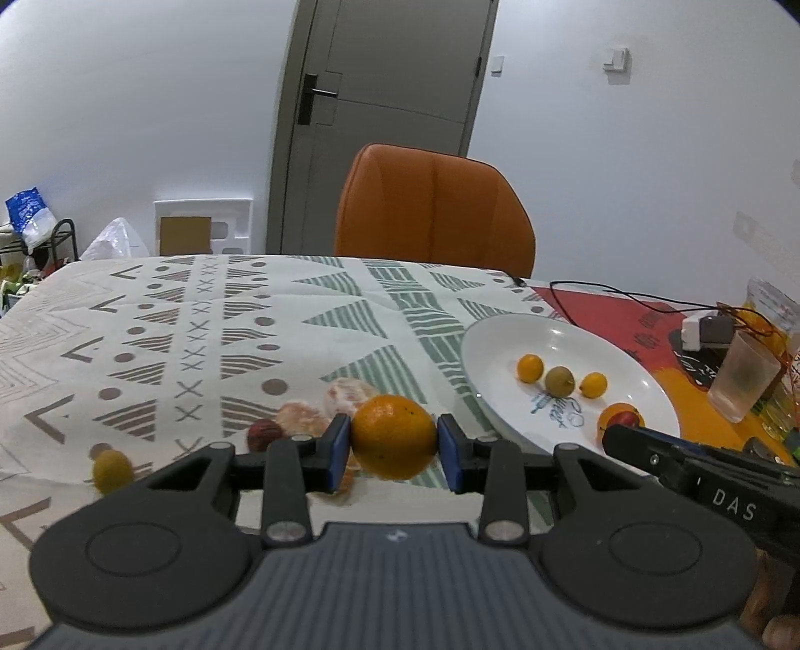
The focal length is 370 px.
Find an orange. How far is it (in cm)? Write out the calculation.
Position in the image: (393, 434)
Edge pixels: (394, 395), (394, 479)
Size in the image = 479 - 395 = 84 px
Physical size: about 3.2 cm
Depth = focal length * physical size / size in the image = 370 * 3.2 / 84 = 14.1 cm
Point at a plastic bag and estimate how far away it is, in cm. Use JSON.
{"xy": [118, 240], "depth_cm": 118.1}
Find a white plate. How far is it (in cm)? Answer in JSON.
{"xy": [493, 346], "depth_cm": 32.4}
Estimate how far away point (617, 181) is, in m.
0.865
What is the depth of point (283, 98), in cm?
129.4
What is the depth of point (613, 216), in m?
0.899
